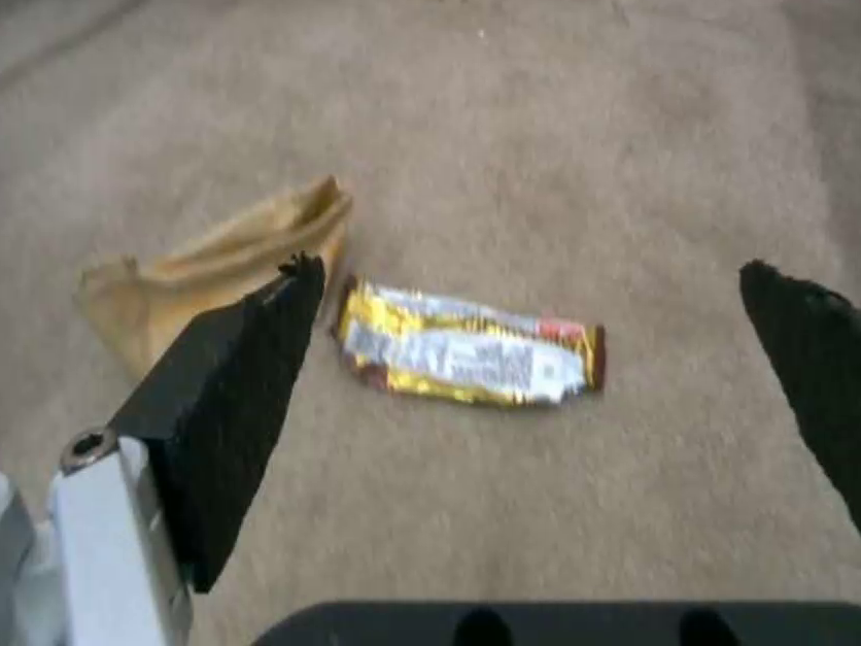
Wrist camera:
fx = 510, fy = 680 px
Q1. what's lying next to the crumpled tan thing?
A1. a shiny gold and silver wrapper is next to it, on the right.

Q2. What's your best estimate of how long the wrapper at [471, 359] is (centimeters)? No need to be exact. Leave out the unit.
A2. 20

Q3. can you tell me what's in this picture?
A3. a shiny gold and silver snack wrapper and a crumpled tan paper-like item lie on a beige-grey surface, with a gripper's black fingers on either side.

